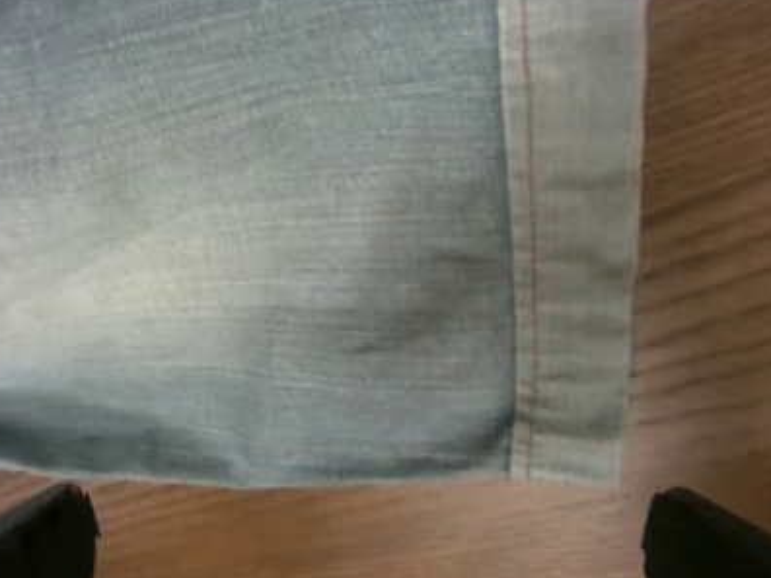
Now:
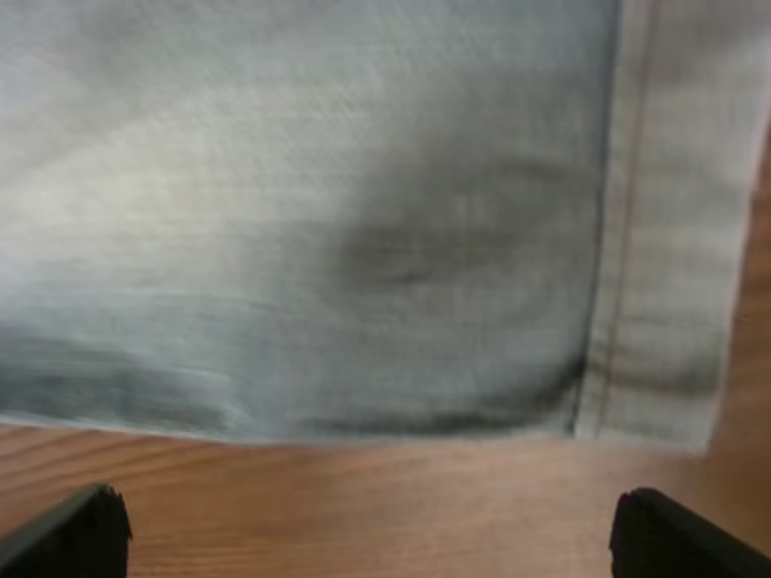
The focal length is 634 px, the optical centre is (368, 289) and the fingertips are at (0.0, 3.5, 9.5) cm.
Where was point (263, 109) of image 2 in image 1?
[244, 221]
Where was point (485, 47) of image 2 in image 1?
[409, 167]
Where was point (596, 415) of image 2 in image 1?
[526, 457]
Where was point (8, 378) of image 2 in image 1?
[57, 438]
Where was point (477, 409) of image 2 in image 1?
[432, 454]
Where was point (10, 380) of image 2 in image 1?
[58, 440]
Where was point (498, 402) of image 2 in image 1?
[448, 448]
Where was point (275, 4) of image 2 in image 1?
[243, 147]
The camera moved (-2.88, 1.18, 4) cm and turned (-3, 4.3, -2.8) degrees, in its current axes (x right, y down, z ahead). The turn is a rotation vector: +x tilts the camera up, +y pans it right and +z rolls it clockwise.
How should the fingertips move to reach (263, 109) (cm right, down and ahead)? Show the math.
In image 1: (244, 221)
Lens distortion: small
Corrected for the turn = (244, 221) rotated by (3, -4.3, 2.8) degrees = (197, 178)
Parallax in y = 178 - 109 = 69 px
Pixels from centre = 178 - 289 = -111 px
Depth = (focal length * move down - pixels from centre * move ahead) / parallax = (634 * 1.18 - (-111) * 4) / 69 = (748.12 - (-444)) / 69 = 1192.12 / 69 = 17.3 cm
Right of the camera = (x - centre x) * depth / focal length = (263 - 368) * 17.3 / 634 = -2.9 cm
Down from the camera = (y - centre y) * depth / focal length = (109 - 289) * 17.3 / 634 = -4.9 cm
Offset = (right, down, depth) - fingertips = (-2.9, -4.9, 17.3) - (0.0, 3.5, 9.5) = (-2.9, -8.4, 7.8) cm
Between the fingers? no
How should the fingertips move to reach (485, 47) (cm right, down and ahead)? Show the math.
In image 1: (409, 167)
Lens distortion: small
Corrected for the turn = (409, 167) rotated by (3, -4.3, 2.8) degrees = (368, 134)
Parallax in x = 368 - 485 = -117 px
Pixels from centre = 368 - 368 = 0 px
Depth = (focal length * move right - pixels from centre * move ahead) / parallax = (634 * (-2.88) - 0 * 4) / (-117) = (-1825.92 - 0) / (-117) = -1825.92 / (-117) = 15.6 cm
Right of the camera = (x - centre x) * depth / focal length = (485 - 368) * 15.6 / 634 = 2.9 cm
Down from the camera = (y - centre y) * depth / focal length = (47 - 289) * 15.6 / 634 = -6.0 cm
Offset = (right, down, depth) - fingertips = (2.9, -6.0, 15.6) - (0.0, 3.5, 9.5) = (2.9, -9.5, 6.1) cm
Between the fingers? no
